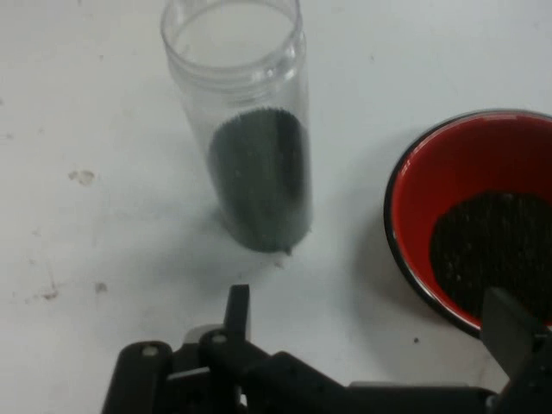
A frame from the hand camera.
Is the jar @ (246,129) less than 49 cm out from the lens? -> Yep.
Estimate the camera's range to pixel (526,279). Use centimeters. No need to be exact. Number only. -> 33
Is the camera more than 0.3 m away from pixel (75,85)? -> Yep.
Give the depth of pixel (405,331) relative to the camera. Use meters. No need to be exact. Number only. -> 0.33
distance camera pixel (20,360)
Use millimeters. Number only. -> 345
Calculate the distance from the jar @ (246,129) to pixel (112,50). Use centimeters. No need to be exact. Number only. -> 28
